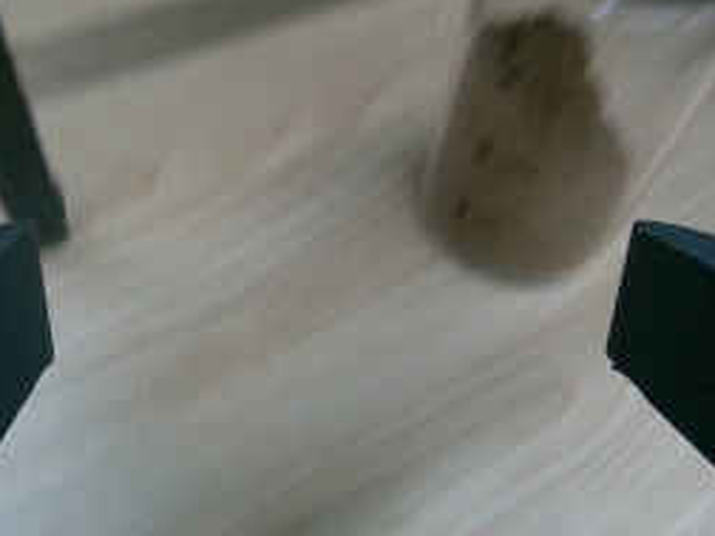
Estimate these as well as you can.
Estimate how far the spot at (296,32) lies from the spot at (543,378) in the physical scene. No need to be exact. Don't use digits.

Nine inches

distance from the spot at (100,361) to the spot at (395,256)? No need to be exact. Don't use digits.

Five inches

Could you check which is nearer to the camera, the spot at (395,256) or the spot at (296,32)?

The spot at (395,256)

In the actual world, the spot at (171,253) is how far from the spot at (313,302)? No need to be exact. Don't use digits.

Two inches

Which of the spot at (543,378) and the spot at (239,494) is the camera farther from?

The spot at (543,378)

Give me the range from the camera to the spot at (100,361). No need to be exact. Don't use digits.

Eight inches

distance camera the spot at (313,302)
No need to be exact. Don't use digits.

Nine inches

camera to the spot at (171,253) distance pls
No need to be exact. Don't use digits.

Nine inches

